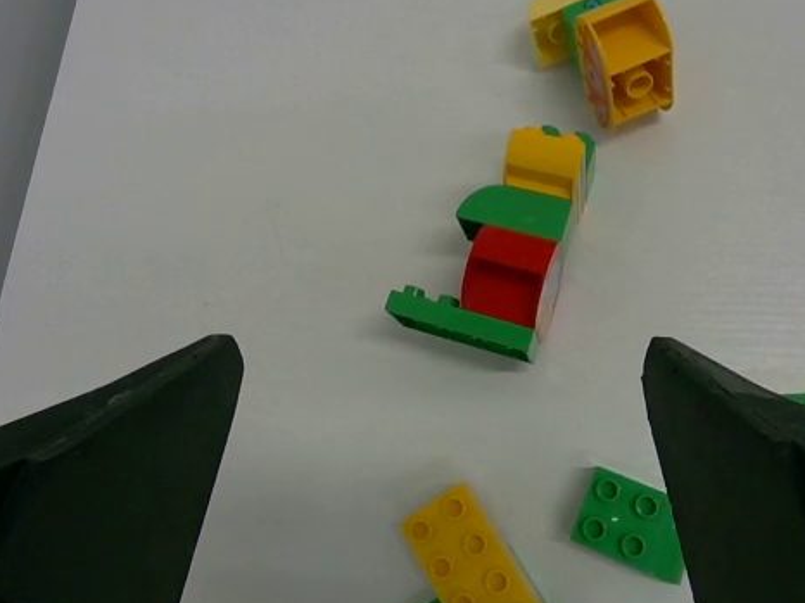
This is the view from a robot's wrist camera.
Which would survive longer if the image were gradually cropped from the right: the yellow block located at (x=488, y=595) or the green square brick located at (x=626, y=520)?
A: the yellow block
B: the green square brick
A: the yellow block

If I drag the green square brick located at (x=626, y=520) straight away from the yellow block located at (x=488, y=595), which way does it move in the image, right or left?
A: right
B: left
A: right

